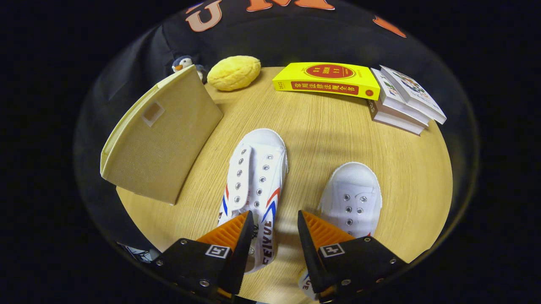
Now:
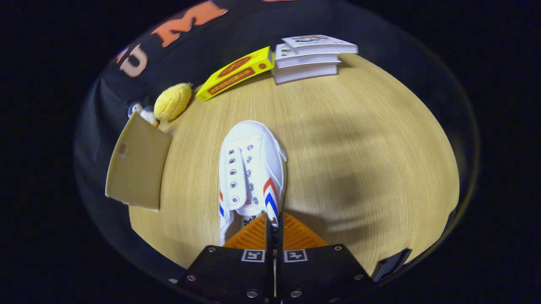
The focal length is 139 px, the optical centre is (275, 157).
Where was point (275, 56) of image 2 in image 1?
[382, 89]
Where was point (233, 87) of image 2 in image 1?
[324, 94]
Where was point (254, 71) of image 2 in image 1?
[357, 93]
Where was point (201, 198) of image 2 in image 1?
hidden
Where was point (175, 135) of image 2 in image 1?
[228, 114]
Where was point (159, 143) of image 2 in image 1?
[207, 117]
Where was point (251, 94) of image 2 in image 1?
[345, 115]
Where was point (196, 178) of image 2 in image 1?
hidden
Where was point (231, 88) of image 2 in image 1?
[321, 94]
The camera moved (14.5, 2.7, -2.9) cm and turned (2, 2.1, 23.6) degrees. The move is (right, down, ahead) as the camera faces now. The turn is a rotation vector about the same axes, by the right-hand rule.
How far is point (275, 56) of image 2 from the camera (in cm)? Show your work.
In image 1: (382, 89)
Lens distortion: too large to triangulate
Estimated depth ≈ 24.1 cm
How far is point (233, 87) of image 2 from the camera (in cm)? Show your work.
In image 1: (324, 94)
Lens distortion: too large to triangulate
Estimated depth ≈ 34.8 cm
